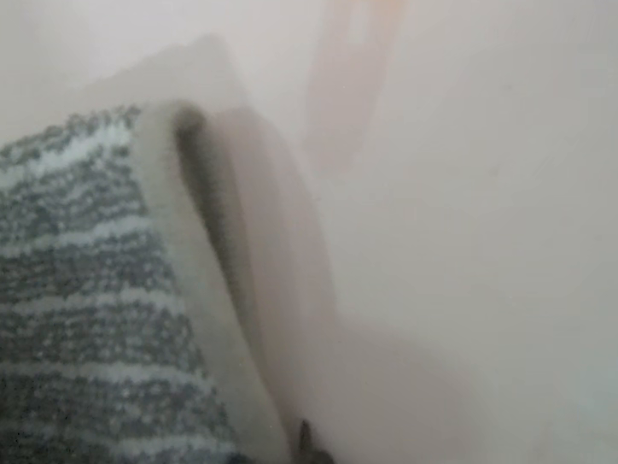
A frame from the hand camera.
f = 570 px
In camera coordinates, pixel (478, 401) has a depth of 8.4 cm.
Relative to the camera, pixel (575, 311) sits at a depth of 7.5 cm.
In the real scene, pixel (425, 38) and pixel (575, 311) are separated by 3.7 cm, point to point.
By my estimate, pixel (425, 38) is 7.3 cm from the camera.
Pixel (369, 89) lies at roughly 7.8 cm from the camera.
Pixel (516, 354) is at a depth of 8.0 cm.
